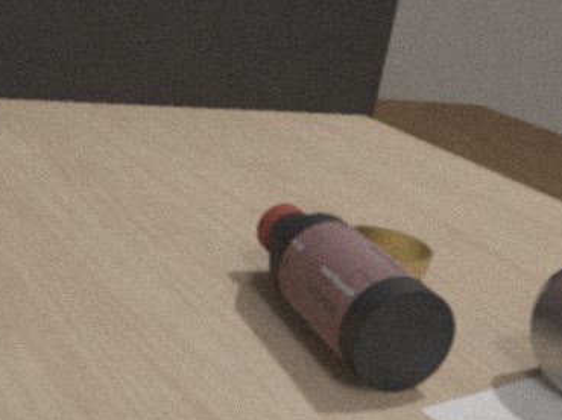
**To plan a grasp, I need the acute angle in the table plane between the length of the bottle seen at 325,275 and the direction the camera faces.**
27°

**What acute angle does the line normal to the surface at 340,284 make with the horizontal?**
35°

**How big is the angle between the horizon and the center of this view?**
17°

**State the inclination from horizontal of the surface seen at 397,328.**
90°

